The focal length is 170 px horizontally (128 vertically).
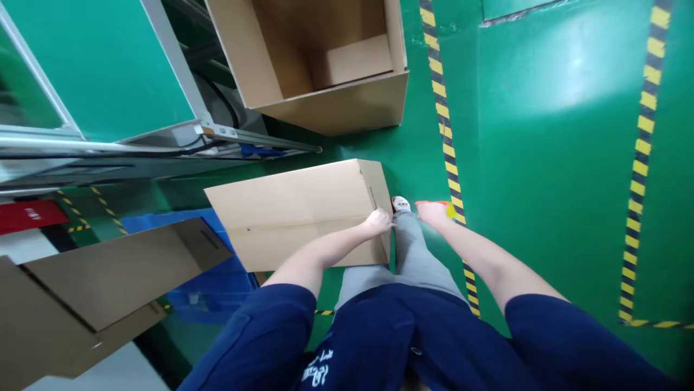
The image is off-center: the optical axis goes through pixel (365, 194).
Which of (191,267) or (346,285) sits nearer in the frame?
(346,285)

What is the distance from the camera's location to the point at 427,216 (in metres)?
0.48

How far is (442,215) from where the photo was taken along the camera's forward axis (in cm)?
47.0

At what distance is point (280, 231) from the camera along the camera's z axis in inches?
24.56

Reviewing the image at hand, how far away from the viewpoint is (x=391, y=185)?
3.719 ft

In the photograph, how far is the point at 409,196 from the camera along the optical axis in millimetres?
1146

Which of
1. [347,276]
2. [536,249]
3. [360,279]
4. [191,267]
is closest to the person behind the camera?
[360,279]

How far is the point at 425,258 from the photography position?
1.960ft

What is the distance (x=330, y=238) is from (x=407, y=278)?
1.107ft

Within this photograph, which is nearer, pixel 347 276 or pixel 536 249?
pixel 347 276

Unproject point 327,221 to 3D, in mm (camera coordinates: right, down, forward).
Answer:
(-129, 122, 581)

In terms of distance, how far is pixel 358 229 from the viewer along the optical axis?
407 mm

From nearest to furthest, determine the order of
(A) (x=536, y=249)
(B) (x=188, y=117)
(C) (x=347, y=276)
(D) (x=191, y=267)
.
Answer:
(B) (x=188, y=117) < (C) (x=347, y=276) < (A) (x=536, y=249) < (D) (x=191, y=267)

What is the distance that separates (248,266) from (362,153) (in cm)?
96.2

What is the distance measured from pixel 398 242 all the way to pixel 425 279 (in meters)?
0.24

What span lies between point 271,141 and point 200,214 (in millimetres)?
1340

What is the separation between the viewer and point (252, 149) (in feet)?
2.44

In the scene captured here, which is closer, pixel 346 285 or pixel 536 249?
pixel 346 285

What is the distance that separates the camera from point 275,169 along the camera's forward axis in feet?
4.36

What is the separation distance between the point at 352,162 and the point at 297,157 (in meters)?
0.86

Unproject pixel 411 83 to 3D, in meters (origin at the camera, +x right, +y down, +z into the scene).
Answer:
(0.235, -0.759, 0.896)

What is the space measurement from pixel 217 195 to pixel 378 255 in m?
0.64

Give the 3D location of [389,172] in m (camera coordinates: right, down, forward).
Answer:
(0.150, -0.180, 1.118)
